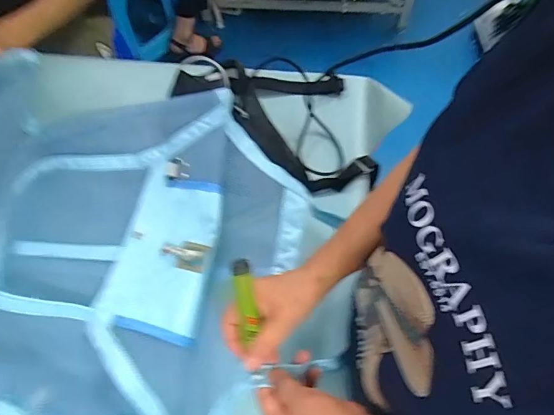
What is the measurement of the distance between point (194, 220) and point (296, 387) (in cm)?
25.5

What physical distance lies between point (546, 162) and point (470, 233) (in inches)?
2.07

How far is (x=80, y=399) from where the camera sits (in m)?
0.423

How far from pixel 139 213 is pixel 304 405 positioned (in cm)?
33.6

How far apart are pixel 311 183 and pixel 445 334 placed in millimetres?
377

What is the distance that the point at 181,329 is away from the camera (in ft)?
1.541

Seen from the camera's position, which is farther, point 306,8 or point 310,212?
point 306,8

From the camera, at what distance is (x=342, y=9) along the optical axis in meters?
1.685

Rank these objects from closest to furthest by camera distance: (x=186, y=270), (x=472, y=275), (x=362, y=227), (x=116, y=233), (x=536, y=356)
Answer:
(x=536, y=356)
(x=472, y=275)
(x=362, y=227)
(x=186, y=270)
(x=116, y=233)

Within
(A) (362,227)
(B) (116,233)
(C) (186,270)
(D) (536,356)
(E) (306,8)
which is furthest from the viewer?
(E) (306,8)

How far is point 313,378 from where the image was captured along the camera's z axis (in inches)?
15.32

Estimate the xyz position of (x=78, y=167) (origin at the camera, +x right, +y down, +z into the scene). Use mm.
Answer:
(-283, -58, 567)

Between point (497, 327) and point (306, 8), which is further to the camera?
point (306, 8)

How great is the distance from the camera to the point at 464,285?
22.5 cm

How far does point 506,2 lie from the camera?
63.63 inches

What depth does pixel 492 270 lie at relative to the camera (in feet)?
0.695

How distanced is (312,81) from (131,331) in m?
0.490

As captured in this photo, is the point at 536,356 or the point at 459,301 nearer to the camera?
the point at 536,356

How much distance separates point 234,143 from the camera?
1.780ft

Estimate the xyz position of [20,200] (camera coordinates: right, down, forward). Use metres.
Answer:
(-0.360, -0.009, 0.559)

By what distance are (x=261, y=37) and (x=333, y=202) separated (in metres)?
1.431

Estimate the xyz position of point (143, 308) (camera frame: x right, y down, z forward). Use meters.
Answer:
(-0.159, 0.121, 0.474)

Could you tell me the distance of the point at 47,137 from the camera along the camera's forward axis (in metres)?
0.579
